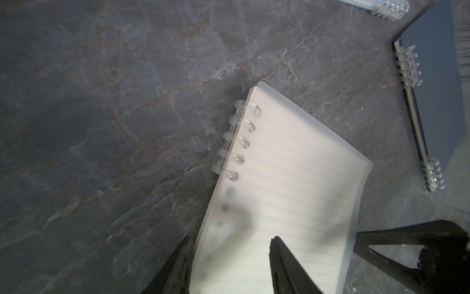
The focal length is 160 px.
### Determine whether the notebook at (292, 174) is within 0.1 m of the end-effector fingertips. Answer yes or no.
yes

